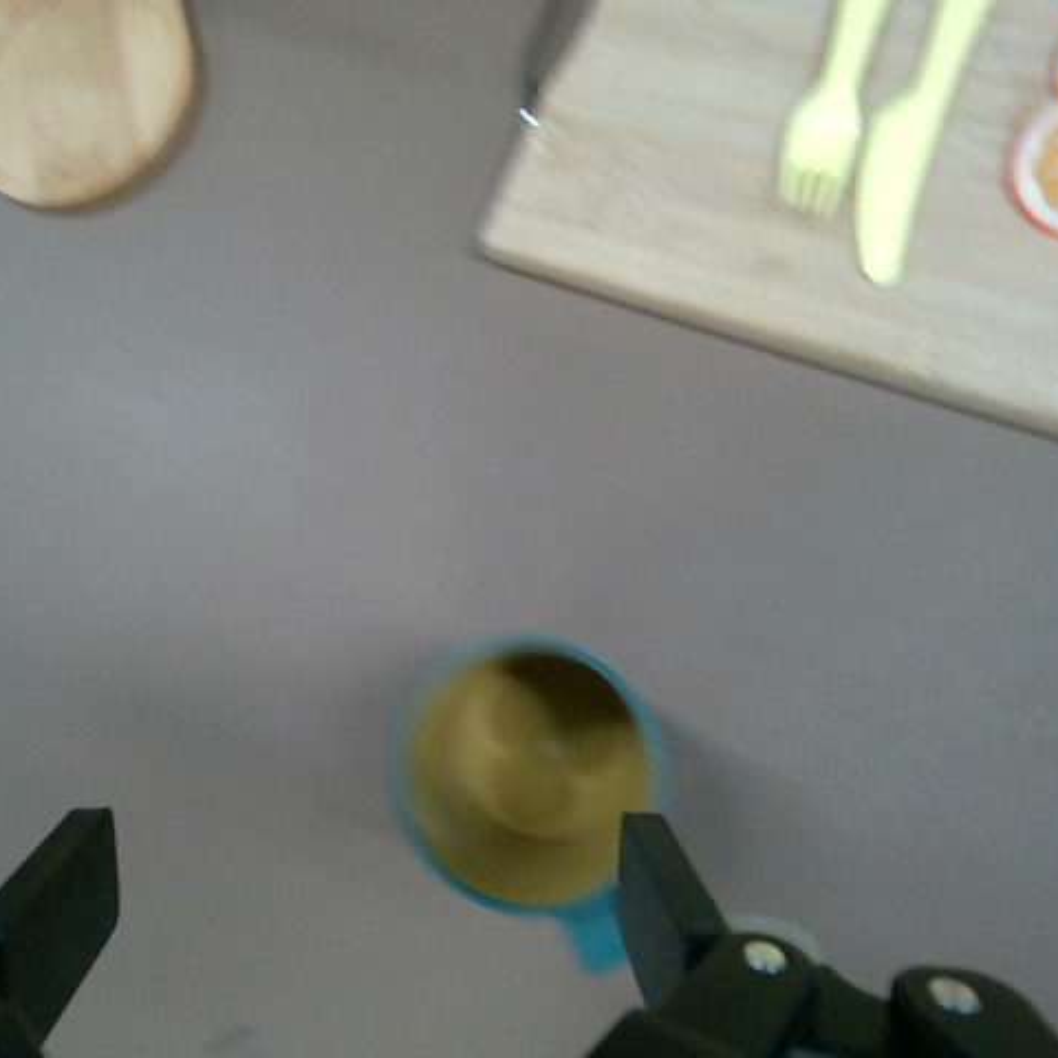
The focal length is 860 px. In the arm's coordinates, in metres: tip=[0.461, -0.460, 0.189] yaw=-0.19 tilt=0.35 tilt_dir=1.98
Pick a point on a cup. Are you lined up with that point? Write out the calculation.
Cup: pixel (525, 748)
Spot straight below the gripper: (495, 781)
Offset right in the image ≈ 0.013 m
Offset up in the image ≈ 0.013 m
Image right, in the arm's axes = (cos(yaw), sin(yaw)) = (cos(-0.19), sin(-0.19)) = (0.982, -0.189)
Image up, in the arm's axes = (-sin(yaw), cos(yaw)) = (0.189, 0.982)
Move = offset right × image right + offset up × image up = 0.013 × (0.982, -0.189) + 0.013 × (0.189, 0.982) = (0.015, 0.010) m
Target = tip + move = (0.461, -0.460) + (0.015, 0.010) = (0.476, -0.450) m
Length of the move = √(0.015² + 0.010²) = 0.018 m
Lined up (within 0.02 m)? 0.018 < 0.02, so yes
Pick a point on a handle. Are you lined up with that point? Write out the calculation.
Handle: pixel (858, 38)
Spot straight below the gripper: (495, 781)
Offset right in the image ≈ 0.166 m
Offset up in the image ≈ 0.297 m
Image right, in the arm's axes = (cos(yaw), sin(yaw)) = (cos(-0.19), sin(-0.19)) = (0.982, -0.189)
Image up, in the arm's axes = (-sin(yaw), cos(yaw)) = (0.189, 0.982)
Move = offset right × image right + offset up × image up = 0.166 × (0.982, -0.189) + 0.297 × (0.189, 0.982) = (0.219, 0.260) m
Target = tip + move = (0.461, -0.460) + (0.219, 0.260) = (0.680, -0.200) m
Length of the move = √(0.219² + 0.260²) = 0.340 m
Lined up (within 0.02 m)? 0.340 ≥ 0.02, so no
